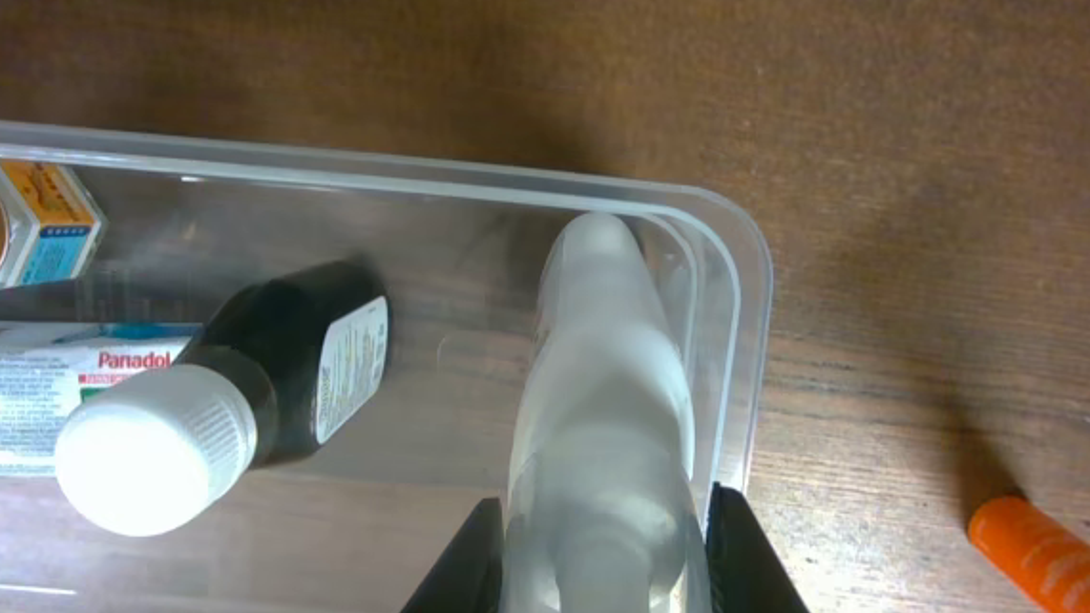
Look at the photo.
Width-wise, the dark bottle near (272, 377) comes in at 35 mm.
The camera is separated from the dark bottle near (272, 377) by 147 mm.
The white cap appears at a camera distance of 116 mm.
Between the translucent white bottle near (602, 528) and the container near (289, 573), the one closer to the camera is the translucent white bottle.
